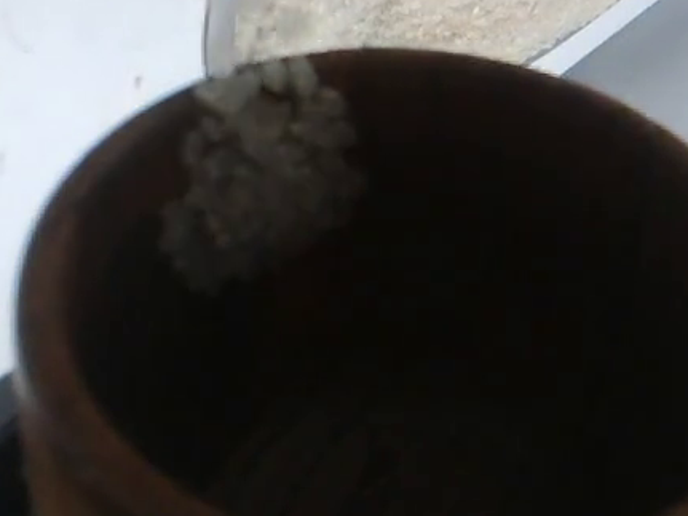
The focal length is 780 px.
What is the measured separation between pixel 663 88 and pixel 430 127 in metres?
0.489

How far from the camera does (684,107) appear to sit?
1.748ft

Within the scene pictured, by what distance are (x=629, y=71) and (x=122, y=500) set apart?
55.8 cm

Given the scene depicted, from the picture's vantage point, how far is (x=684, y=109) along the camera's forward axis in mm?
533

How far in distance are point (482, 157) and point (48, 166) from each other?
0.718 ft

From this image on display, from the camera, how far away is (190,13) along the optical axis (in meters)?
0.245

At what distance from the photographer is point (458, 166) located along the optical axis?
11.2 cm

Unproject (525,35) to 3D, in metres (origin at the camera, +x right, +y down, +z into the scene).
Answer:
(0.072, -0.087, 0.302)

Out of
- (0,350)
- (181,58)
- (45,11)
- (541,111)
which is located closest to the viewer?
(541,111)

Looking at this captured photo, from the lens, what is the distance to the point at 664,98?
0.539 metres

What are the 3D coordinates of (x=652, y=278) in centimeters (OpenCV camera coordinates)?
(3.9, 0.3, 10.0)

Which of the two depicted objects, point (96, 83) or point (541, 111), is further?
point (96, 83)

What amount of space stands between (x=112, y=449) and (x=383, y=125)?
61 millimetres

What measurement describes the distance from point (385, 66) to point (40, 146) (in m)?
0.199

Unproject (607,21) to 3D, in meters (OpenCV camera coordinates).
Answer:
(0.166, -0.148, 0.479)

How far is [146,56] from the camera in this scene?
255 mm

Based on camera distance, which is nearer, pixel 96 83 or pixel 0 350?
pixel 96 83

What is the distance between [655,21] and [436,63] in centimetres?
49.9

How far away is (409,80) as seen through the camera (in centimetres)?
10.6

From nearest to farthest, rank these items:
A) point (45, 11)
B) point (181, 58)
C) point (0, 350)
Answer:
point (45, 11)
point (181, 58)
point (0, 350)

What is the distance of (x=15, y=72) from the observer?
0.752ft

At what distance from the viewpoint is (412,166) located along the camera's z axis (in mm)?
113

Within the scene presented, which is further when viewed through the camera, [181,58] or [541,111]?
[181,58]
